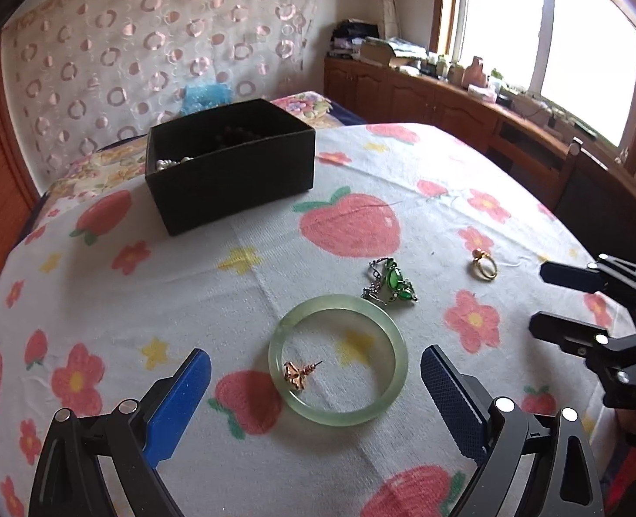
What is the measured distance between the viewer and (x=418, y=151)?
1.003ft

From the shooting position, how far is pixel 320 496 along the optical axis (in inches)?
3.28

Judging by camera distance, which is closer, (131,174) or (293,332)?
(293,332)

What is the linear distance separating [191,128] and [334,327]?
24.5cm

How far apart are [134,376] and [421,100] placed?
163.5cm

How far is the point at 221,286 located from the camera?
0.518ft

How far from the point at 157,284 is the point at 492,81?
176.0 centimetres

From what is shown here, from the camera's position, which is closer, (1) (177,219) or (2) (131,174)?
(1) (177,219)

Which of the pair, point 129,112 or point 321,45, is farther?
point 321,45

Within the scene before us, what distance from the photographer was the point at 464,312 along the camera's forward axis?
152 mm

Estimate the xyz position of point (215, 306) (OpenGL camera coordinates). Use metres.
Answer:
(-0.060, -0.028, -0.148)

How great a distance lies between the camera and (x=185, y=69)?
1364 mm

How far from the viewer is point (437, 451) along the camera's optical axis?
96mm

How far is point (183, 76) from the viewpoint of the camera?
1394 mm

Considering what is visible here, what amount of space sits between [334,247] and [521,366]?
153 millimetres

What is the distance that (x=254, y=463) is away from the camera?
0.303 feet

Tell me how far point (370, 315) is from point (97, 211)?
0.288 metres

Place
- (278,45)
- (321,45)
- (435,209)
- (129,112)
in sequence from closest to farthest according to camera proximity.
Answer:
(435,209)
(129,112)
(278,45)
(321,45)

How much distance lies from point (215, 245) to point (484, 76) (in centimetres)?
167.0

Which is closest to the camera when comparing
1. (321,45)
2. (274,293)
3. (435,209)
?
(274,293)

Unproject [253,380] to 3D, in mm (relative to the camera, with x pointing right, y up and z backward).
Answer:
(-32, -60, -121)

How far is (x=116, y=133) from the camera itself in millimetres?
1362

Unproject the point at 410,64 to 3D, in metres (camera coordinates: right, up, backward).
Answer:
(0.592, 1.259, -1.318)
